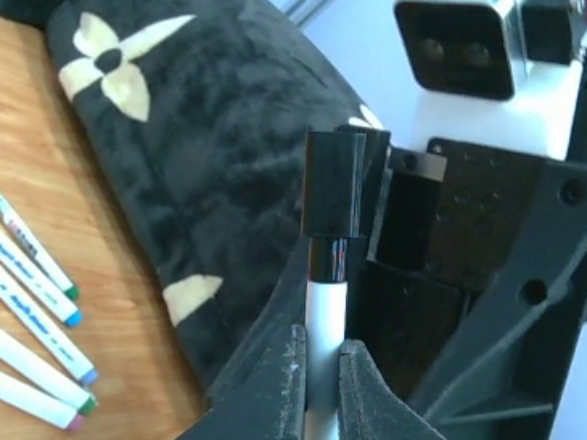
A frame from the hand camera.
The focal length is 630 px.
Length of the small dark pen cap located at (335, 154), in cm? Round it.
2 cm
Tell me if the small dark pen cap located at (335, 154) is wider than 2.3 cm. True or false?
False
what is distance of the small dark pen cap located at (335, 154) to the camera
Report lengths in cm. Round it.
13 cm
